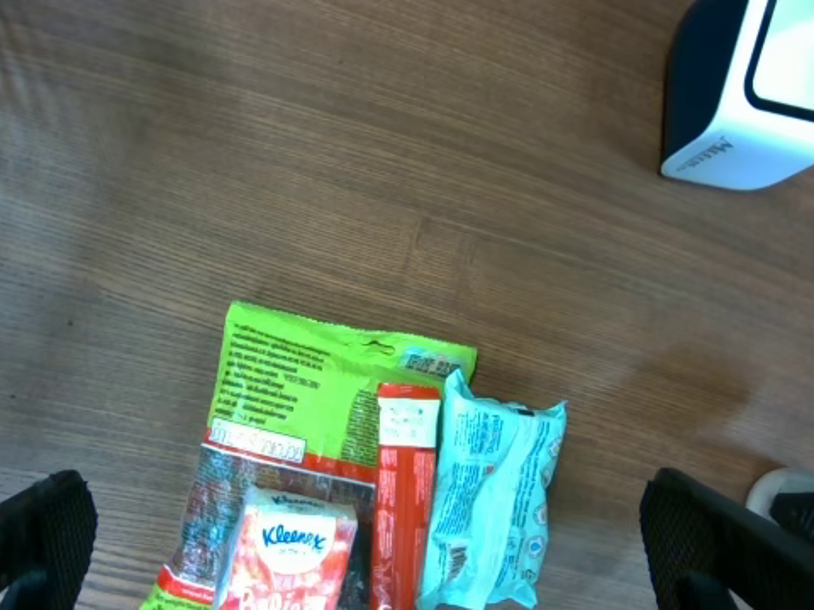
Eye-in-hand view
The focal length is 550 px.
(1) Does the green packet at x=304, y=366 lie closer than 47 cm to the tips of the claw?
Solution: Yes
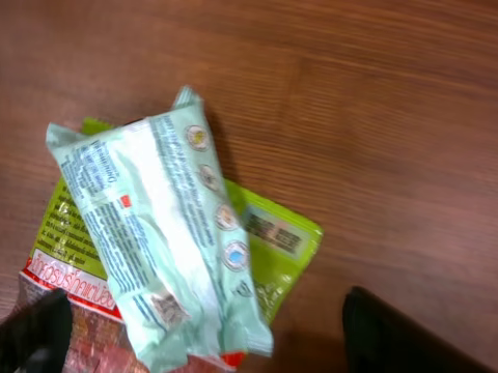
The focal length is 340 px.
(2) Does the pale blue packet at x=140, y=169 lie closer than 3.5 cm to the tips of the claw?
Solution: No
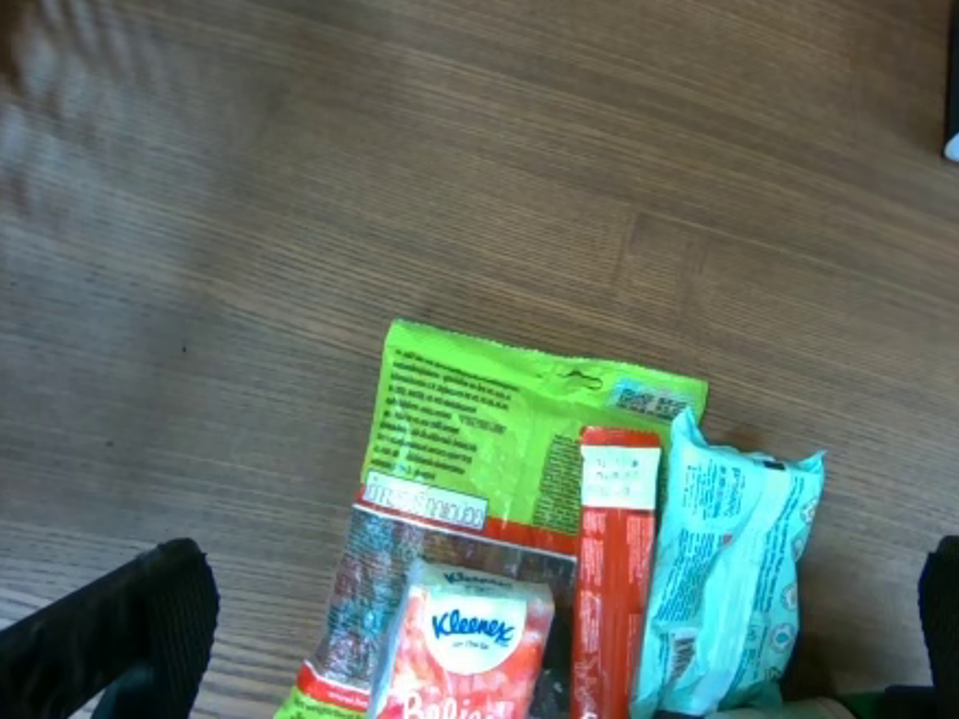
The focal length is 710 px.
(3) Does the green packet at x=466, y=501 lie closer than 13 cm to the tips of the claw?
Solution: No
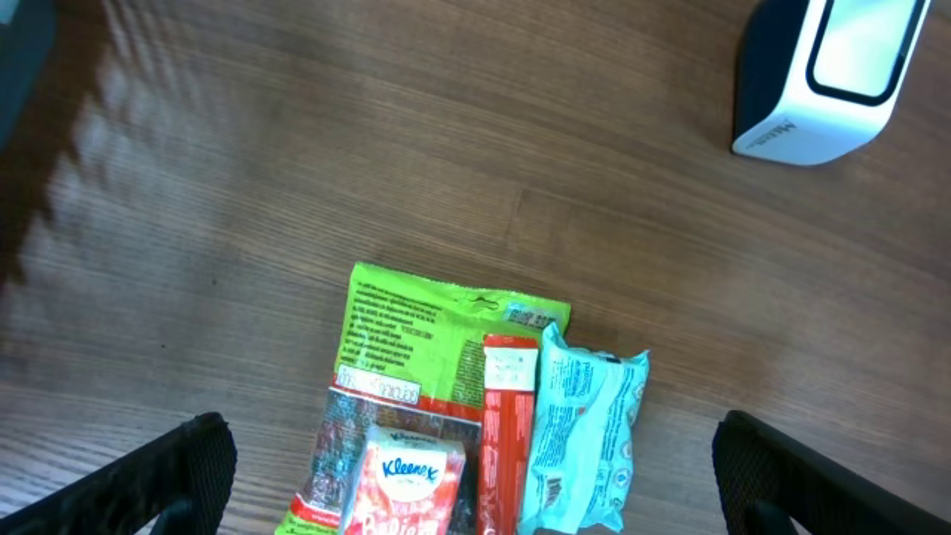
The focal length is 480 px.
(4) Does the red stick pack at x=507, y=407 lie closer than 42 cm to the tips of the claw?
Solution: Yes
